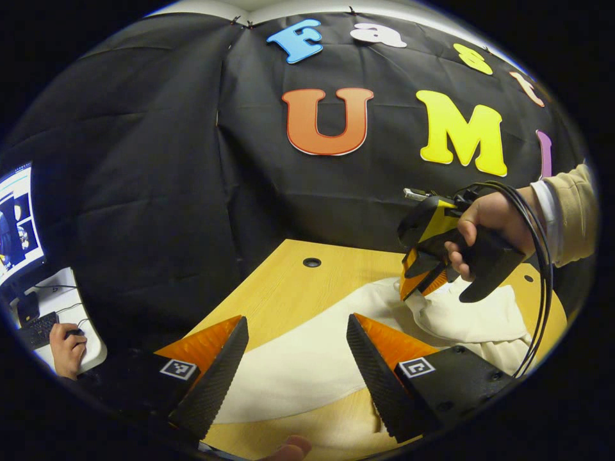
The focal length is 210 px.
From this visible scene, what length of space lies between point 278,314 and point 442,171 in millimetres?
631

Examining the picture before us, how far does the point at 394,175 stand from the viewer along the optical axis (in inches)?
22.36

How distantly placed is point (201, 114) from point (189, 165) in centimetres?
22.9

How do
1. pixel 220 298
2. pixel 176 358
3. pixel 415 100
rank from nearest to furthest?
pixel 176 358, pixel 415 100, pixel 220 298

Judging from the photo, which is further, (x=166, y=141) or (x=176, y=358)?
(x=166, y=141)

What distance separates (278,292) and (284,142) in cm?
54.5

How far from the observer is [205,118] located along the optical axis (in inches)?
22.99

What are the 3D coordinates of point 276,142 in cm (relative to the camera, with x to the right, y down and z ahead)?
(-10.5, -34.8, 64.7)

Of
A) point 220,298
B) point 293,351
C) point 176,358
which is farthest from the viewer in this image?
point 220,298

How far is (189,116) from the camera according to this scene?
538mm

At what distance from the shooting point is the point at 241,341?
114 millimetres

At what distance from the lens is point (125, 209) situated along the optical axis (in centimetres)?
48.3

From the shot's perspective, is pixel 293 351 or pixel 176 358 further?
pixel 293 351

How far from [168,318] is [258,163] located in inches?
31.24

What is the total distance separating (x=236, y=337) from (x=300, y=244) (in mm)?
601

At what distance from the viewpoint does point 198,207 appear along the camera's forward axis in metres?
0.668

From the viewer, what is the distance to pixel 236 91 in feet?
1.902

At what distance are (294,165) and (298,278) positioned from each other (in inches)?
16.46

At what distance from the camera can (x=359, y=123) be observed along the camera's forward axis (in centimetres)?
55.7

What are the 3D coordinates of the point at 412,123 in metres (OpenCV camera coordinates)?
(0.329, -0.381, 0.497)

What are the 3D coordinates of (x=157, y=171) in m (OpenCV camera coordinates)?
(-0.506, -0.231, 0.532)

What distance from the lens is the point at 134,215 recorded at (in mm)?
509

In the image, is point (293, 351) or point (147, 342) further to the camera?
point (147, 342)
